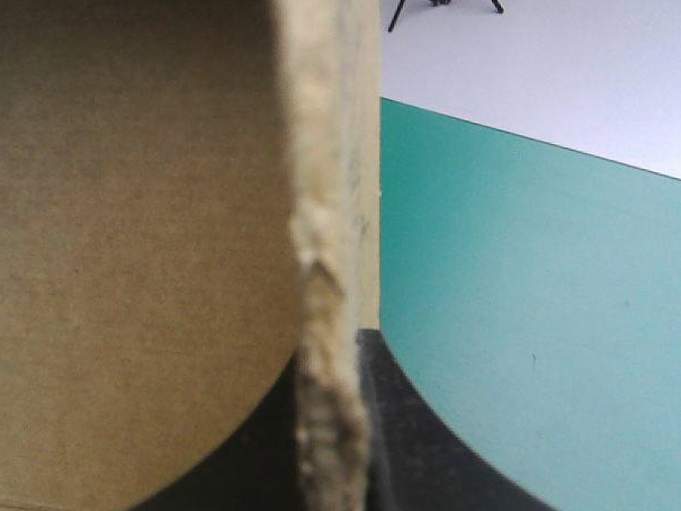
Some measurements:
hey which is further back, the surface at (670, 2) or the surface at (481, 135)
The surface at (670, 2).

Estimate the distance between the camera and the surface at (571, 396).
0.433 metres.

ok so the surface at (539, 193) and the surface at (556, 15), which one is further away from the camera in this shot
The surface at (556, 15).

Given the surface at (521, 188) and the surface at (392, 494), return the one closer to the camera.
The surface at (392, 494).

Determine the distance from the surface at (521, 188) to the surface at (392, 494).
0.503 metres.

